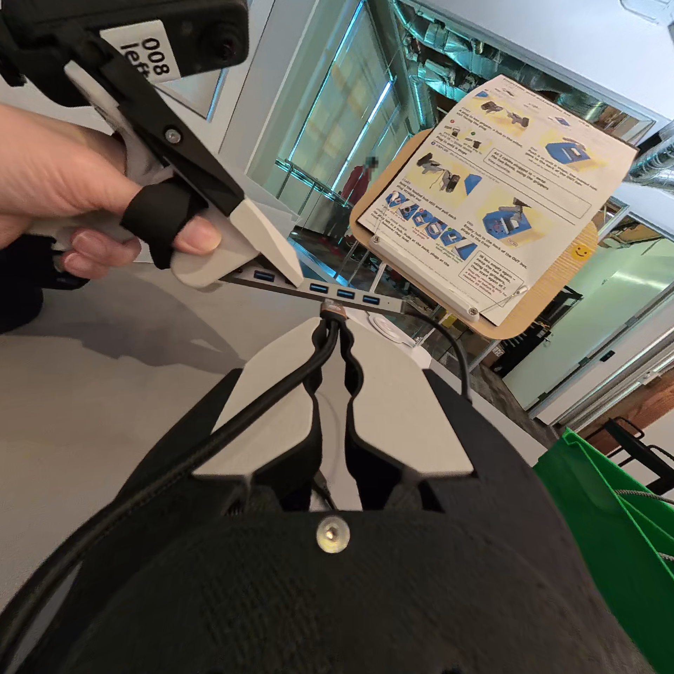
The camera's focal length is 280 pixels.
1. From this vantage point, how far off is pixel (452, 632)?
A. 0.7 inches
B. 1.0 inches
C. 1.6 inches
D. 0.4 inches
C
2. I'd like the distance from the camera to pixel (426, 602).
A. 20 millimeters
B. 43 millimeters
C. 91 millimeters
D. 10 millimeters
B
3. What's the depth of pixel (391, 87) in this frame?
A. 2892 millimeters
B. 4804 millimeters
B
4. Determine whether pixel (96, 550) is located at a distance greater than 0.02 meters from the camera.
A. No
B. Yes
B
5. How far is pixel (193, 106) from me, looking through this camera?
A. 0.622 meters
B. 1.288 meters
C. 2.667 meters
C
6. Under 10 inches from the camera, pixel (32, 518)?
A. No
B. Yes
B
